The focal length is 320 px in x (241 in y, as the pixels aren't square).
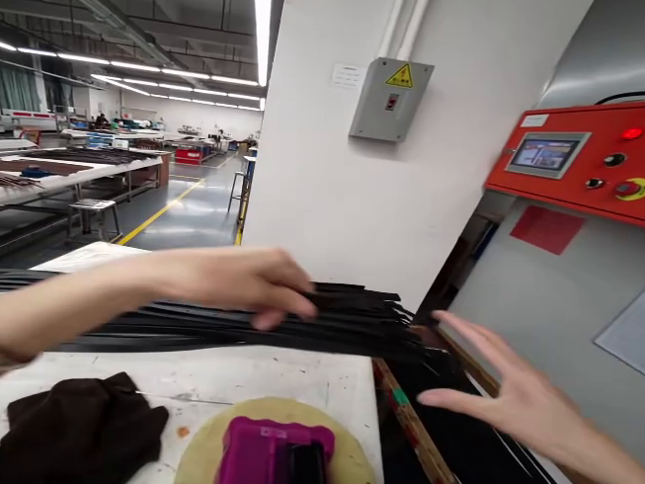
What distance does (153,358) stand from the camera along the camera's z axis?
1.503 feet

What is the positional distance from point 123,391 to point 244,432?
0.599ft

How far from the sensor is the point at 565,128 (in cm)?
92.7

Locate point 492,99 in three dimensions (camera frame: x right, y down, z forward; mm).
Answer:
(466, -534, 963)

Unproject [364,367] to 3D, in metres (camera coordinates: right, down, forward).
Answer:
(0.064, 0.278, 0.558)

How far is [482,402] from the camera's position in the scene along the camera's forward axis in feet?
0.923

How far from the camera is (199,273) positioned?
17.4 cm

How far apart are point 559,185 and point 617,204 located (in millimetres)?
141

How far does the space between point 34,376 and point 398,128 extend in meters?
1.074

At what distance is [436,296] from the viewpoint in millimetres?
2146

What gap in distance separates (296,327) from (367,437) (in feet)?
0.704

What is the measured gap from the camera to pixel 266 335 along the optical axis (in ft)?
1.794

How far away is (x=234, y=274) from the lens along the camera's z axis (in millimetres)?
188

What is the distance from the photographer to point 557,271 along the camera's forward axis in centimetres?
115.3

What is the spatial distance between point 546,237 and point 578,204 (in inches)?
21.99

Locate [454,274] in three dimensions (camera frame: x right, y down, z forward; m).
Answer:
(0.905, 0.301, 2.430)

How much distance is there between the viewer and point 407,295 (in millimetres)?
1394
